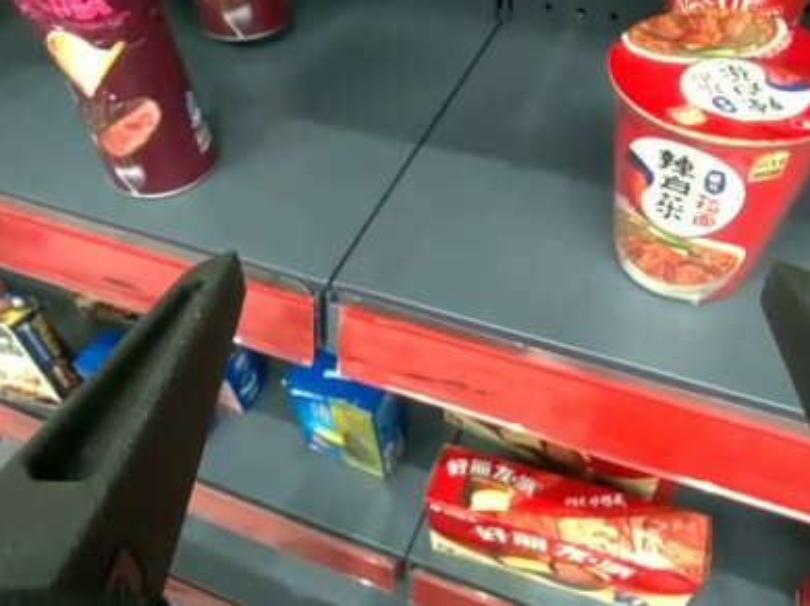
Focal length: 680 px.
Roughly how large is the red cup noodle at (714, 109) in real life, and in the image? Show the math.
Real size ≈ 12.6 cm
Endpoints: (617, 249), (780, 16)
Apparent size = √((780 − 617)² + (249 − 16)²) = 284 px
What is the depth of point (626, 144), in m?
0.289
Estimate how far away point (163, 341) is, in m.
0.099
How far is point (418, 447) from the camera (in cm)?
74.1
